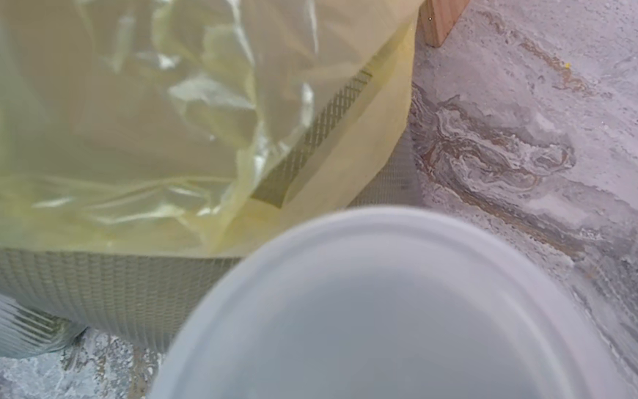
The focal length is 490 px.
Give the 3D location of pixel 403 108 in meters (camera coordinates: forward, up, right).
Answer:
(0.190, 0.034, 0.035)

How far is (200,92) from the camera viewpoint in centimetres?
8.6

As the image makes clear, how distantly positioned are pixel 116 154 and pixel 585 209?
28.6 centimetres

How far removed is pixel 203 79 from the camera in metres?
0.085

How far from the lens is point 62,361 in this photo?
1.207 ft

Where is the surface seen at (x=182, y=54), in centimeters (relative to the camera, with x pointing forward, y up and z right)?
(8.3, 2.3, -2.2)

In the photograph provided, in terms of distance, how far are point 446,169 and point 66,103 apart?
28.7 centimetres

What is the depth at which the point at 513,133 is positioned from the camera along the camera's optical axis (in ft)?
1.097

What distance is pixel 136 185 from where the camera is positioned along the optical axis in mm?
97

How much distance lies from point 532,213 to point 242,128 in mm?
264

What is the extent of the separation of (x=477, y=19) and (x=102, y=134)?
0.379 metres

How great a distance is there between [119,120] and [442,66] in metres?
0.339

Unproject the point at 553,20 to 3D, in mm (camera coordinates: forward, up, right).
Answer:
(370, 137, 193)

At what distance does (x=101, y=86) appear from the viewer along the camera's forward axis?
0.084 metres

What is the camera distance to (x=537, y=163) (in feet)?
1.044

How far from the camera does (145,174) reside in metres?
0.095

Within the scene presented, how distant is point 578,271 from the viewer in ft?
0.917
